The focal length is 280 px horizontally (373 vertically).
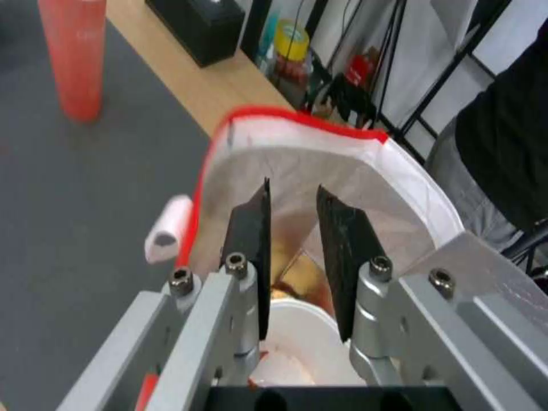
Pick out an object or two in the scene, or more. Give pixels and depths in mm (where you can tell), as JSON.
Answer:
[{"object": "white bowl", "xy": [302, 343]}, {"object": "bag", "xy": [297, 123], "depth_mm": 226}]

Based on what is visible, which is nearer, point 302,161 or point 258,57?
point 302,161

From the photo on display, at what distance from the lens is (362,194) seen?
0.26 m

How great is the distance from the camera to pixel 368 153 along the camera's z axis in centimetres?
25.7

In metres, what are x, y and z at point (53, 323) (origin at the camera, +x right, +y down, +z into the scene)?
(-0.262, 0.106, 0.327)

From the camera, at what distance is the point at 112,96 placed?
0.50 metres

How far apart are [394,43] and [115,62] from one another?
2118mm

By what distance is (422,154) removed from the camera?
8.798ft

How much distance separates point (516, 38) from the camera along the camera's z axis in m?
1.90

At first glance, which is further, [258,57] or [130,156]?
[258,57]

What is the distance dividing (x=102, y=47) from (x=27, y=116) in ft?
0.48

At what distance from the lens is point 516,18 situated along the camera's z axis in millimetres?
1867

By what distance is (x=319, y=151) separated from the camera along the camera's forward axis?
24.4 centimetres

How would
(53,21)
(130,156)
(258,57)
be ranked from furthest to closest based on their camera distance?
(258,57) > (130,156) > (53,21)

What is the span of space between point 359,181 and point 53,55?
1.420 feet

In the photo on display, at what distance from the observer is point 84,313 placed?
13.57 inches

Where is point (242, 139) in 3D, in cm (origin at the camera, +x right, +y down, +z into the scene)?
(-2.3, -3.5, 19.9)

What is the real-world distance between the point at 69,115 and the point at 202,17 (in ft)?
0.99
